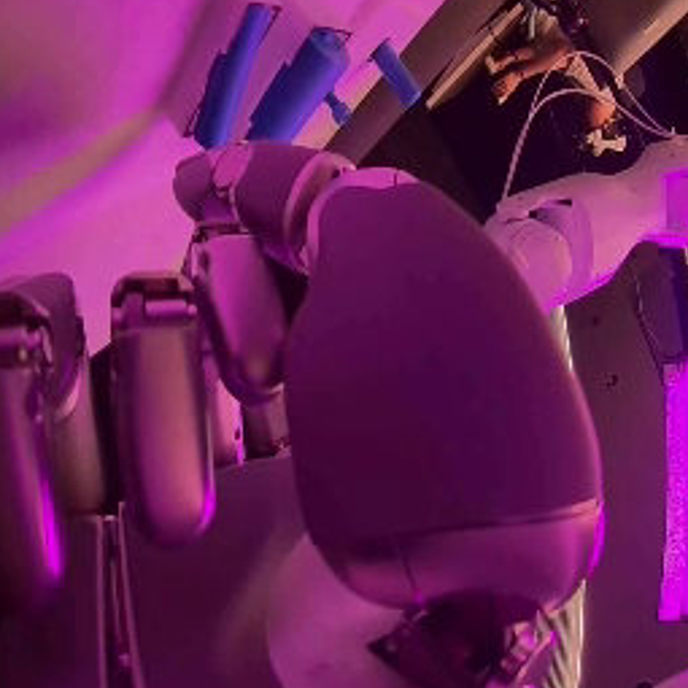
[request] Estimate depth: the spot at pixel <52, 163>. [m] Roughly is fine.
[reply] 0.09 m
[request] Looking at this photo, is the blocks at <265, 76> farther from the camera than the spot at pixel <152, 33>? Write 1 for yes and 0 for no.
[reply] 1
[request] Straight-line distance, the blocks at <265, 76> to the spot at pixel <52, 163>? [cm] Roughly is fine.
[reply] 8 cm
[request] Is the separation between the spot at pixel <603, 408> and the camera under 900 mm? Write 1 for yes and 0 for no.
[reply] 0
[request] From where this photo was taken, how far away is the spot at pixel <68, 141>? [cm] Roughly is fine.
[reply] 9 cm
